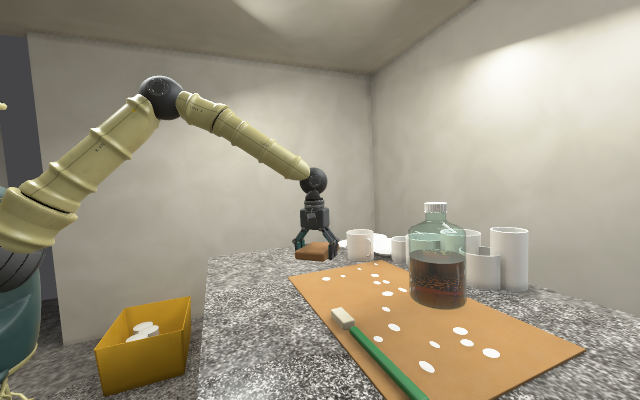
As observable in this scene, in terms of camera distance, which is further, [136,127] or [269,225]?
[269,225]

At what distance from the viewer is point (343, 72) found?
9.147 ft

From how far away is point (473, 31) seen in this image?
1768 millimetres

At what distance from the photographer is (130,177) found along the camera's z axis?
2.119m

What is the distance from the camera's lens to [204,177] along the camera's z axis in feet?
7.630

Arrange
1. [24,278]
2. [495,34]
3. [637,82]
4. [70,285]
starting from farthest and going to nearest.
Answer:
[70,285], [495,34], [637,82], [24,278]

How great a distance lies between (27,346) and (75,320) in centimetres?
184.9

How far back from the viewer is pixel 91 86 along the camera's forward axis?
1.997 metres

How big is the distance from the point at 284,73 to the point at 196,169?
1252 millimetres

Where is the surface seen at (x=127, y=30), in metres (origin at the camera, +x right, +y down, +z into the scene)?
(-1.400, -1.233, 1.887)

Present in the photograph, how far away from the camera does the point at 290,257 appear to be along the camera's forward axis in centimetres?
154.1

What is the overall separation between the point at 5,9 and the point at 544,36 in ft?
10.489

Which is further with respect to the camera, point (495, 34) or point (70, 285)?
point (70, 285)

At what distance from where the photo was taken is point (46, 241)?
1.957 feet

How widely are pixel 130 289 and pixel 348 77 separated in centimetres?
287.6

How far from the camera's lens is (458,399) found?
501mm

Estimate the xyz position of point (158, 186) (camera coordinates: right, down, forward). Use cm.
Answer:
(-136.6, -11.4, 219.5)

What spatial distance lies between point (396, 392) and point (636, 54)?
65.76 inches

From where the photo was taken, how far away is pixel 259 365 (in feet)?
2.074

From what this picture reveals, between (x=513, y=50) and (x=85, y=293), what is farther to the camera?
(x=85, y=293)

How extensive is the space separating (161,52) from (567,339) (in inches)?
115.34

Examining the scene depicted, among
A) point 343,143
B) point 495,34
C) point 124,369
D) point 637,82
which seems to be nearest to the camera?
point 637,82

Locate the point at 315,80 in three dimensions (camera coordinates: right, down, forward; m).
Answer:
(-0.046, -1.232, 2.675)
